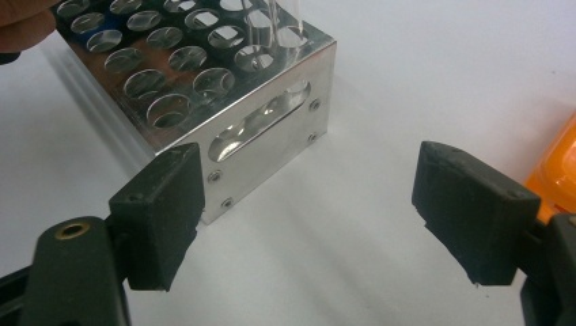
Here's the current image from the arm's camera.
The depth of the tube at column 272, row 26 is 0.15 m.
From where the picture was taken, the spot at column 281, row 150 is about 0.18 m away.
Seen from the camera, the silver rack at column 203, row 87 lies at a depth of 0.13 m.
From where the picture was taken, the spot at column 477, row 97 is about 0.22 m away.
